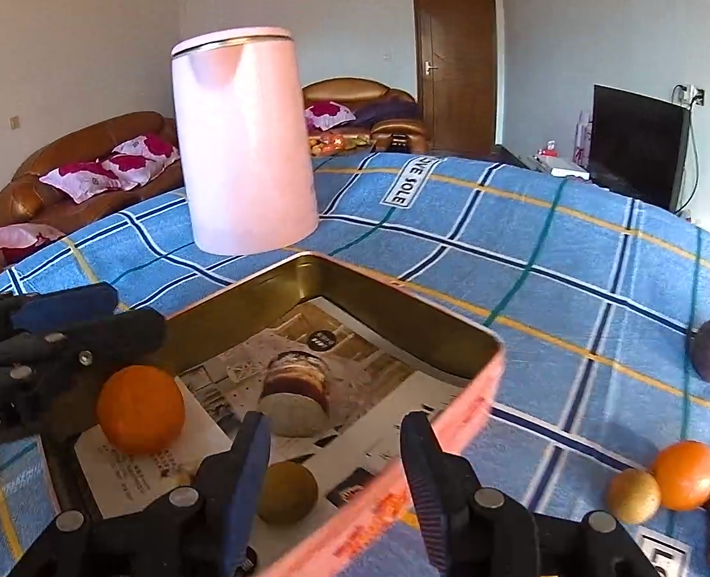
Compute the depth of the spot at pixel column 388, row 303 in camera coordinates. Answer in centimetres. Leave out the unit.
22.8
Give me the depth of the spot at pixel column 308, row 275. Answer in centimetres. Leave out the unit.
26.6
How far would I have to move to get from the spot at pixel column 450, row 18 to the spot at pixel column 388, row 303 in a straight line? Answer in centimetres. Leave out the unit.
442.6
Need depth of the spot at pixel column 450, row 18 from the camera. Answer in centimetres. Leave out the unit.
339.7
